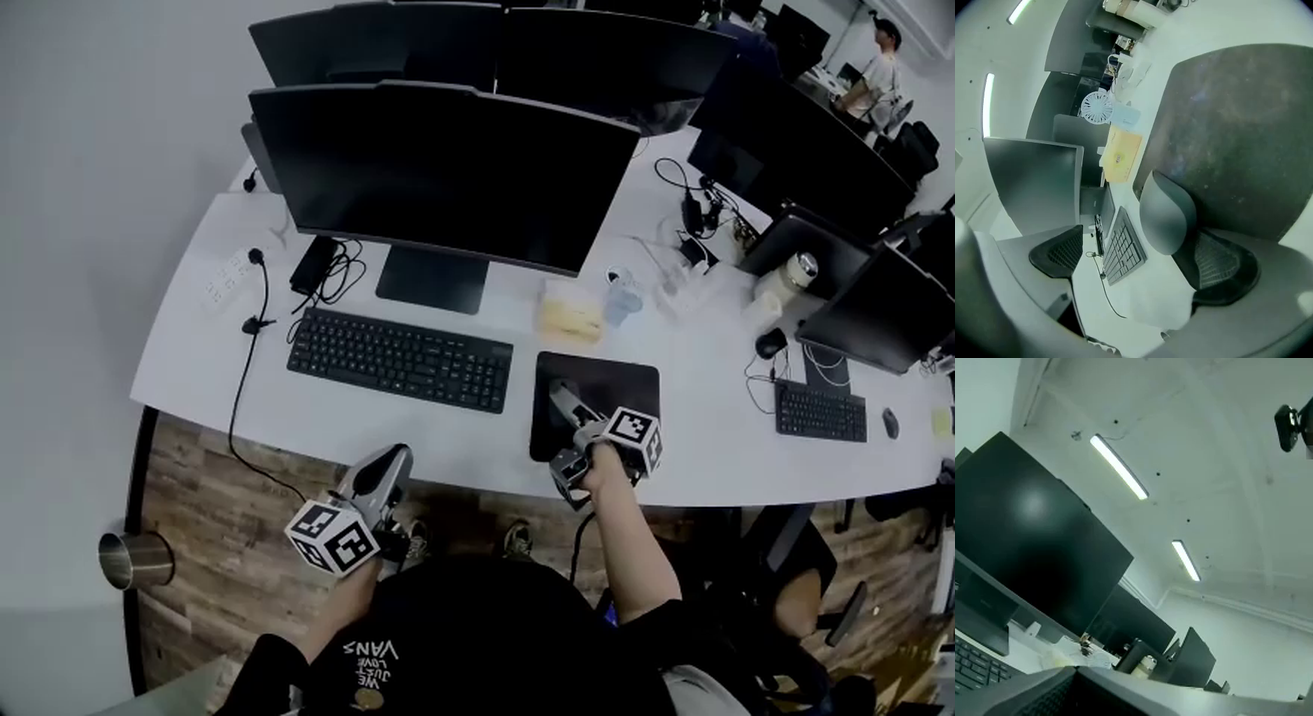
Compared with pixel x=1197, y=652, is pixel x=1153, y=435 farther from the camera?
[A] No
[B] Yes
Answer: [B]
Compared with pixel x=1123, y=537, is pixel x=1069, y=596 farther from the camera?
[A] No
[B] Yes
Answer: [A]
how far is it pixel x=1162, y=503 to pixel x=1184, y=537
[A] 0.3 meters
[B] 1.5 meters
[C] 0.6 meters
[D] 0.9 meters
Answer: [D]
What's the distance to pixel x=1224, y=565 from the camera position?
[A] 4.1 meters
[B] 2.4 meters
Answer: [A]
